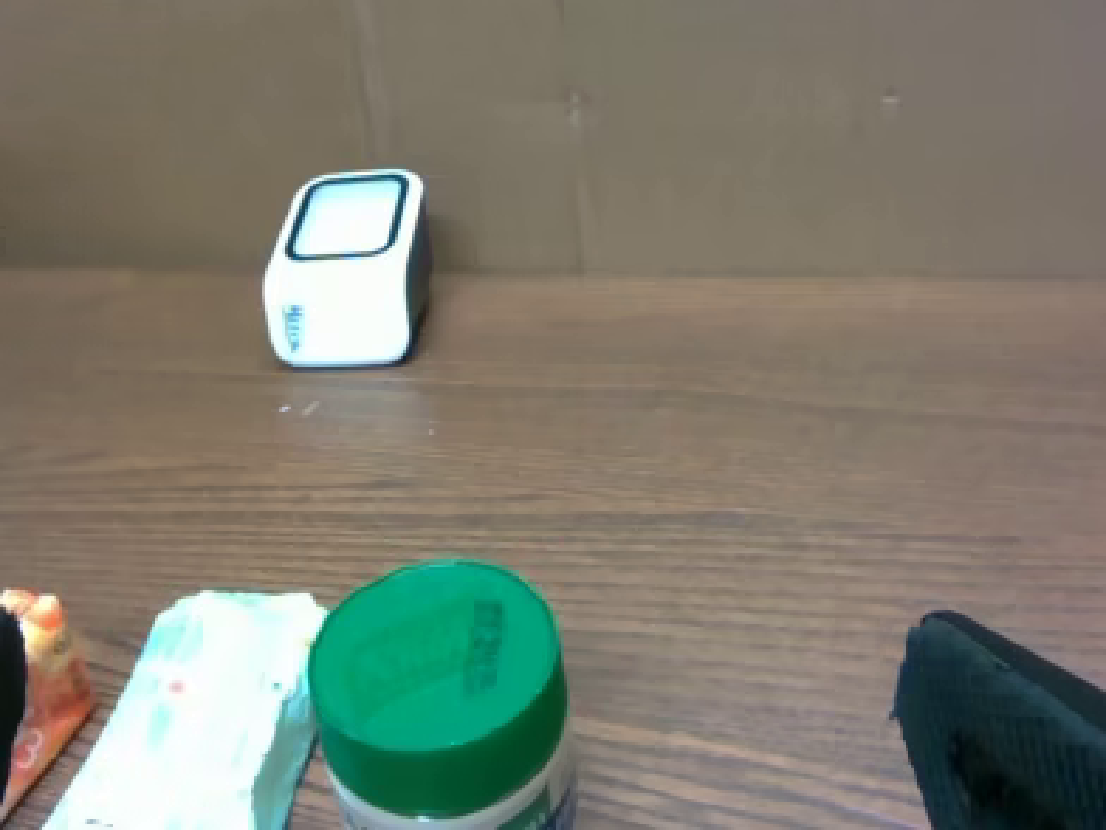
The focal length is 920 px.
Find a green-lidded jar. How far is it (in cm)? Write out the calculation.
Position in the image: (438, 684)
Edge pixels: (314, 695), (565, 695)
Size in pixels = 565 - 314 = 251 px
True size ≈ 6.2 cm
Depth = focal length · true size / size in pixels = 920 · 6.2 / 251 = 22.7 cm
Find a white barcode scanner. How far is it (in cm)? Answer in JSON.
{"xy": [345, 289], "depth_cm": 54.2}
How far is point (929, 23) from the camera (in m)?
0.513
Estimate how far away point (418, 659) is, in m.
0.232
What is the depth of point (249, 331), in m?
0.634
